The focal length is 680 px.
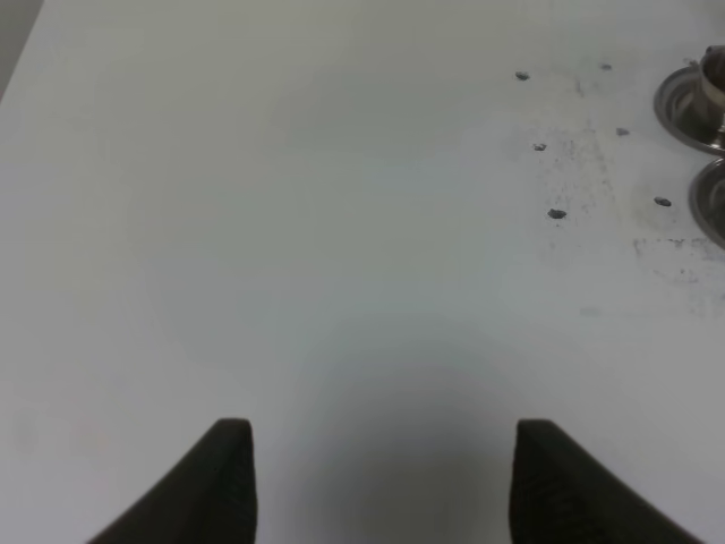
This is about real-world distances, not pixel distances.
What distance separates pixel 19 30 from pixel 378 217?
365 mm

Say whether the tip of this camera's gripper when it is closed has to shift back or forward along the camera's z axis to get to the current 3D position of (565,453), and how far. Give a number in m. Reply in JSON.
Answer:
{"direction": "back", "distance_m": 0.018}

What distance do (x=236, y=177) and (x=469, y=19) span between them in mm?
249

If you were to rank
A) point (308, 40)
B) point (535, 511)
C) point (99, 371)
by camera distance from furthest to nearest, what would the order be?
point (308, 40) → point (99, 371) → point (535, 511)

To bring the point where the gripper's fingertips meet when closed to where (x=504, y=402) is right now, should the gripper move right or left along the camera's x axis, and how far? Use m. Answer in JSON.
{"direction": "right", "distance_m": 0.071}

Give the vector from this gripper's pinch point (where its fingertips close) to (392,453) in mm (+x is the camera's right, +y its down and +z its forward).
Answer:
(9, 63, 237)

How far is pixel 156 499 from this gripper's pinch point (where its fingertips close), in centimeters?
4.5

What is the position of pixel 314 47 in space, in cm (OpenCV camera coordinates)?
(-4.4, -18.6, 55.9)

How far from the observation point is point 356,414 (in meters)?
0.374

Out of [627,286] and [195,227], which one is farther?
[195,227]

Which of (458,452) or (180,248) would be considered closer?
(458,452)

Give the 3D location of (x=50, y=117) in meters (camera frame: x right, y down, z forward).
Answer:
(-0.236, -0.118, 0.515)

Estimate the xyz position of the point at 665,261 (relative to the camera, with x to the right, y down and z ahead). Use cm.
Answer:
(18.3, -0.9, 42.8)

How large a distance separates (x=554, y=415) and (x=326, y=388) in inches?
4.89

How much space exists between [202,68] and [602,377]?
37.7cm

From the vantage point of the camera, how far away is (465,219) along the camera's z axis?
1.480 ft

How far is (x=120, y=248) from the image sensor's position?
44.3 centimetres

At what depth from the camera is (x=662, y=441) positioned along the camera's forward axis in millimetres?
361

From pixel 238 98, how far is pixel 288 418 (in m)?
0.267

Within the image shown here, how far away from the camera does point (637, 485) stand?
34.8cm

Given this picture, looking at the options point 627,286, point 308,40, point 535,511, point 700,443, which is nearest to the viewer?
point 535,511

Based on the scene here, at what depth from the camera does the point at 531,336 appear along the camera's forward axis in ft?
1.310

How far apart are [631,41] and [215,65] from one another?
0.332m

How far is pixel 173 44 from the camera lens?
56.3 cm

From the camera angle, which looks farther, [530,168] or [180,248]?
[530,168]

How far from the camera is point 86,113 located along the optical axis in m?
0.517

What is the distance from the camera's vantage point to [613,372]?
384 millimetres
